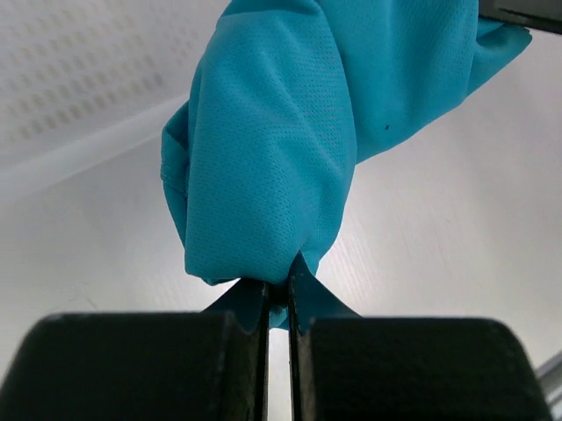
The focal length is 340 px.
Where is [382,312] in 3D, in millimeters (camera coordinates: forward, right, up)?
(351, 105, -108)

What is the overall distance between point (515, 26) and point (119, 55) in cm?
25.6

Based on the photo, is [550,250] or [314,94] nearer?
[314,94]

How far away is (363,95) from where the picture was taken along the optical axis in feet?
0.44

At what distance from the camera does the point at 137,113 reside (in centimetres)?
26.9

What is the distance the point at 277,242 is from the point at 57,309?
23.8 centimetres

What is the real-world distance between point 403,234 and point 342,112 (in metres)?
0.26

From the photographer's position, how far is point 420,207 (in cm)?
36.1

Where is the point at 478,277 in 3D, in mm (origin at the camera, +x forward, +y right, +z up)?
(391, 228, -80)

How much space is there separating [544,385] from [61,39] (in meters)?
0.65

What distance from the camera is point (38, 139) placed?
0.25m

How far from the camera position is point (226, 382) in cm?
3.7

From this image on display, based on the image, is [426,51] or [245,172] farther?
[426,51]

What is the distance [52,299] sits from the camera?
25.7cm

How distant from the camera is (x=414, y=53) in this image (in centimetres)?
13.4

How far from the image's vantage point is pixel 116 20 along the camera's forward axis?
0.26 metres

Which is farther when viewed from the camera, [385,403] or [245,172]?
[245,172]

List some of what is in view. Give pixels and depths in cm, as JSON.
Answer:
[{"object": "teal t-shirt", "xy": [272, 148], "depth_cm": 10.9}]
